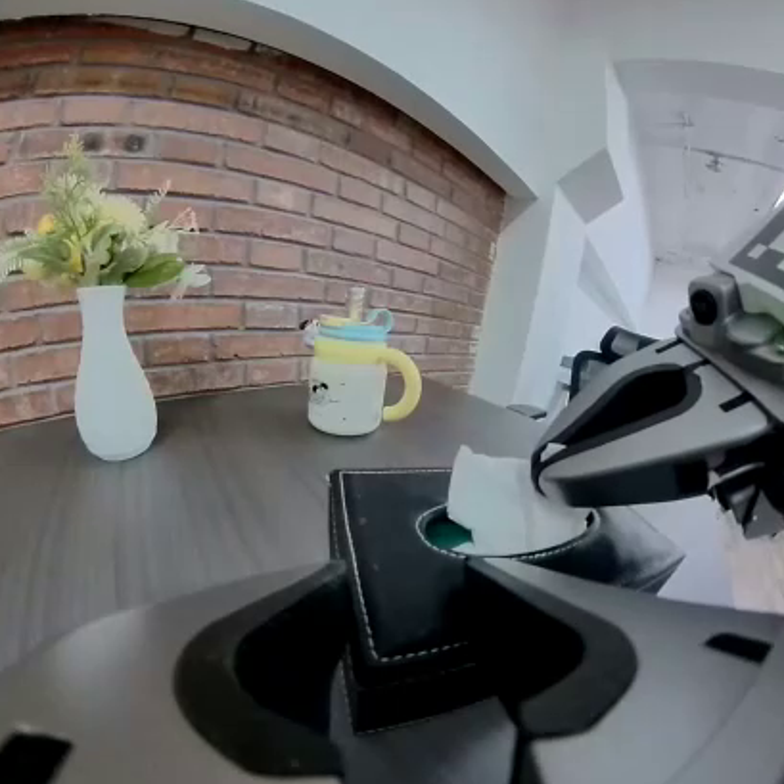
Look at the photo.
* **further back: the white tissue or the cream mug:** The cream mug.
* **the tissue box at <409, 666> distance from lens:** 8.0 cm.
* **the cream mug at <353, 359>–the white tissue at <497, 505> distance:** 30.3 cm.
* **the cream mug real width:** 15.4 cm.
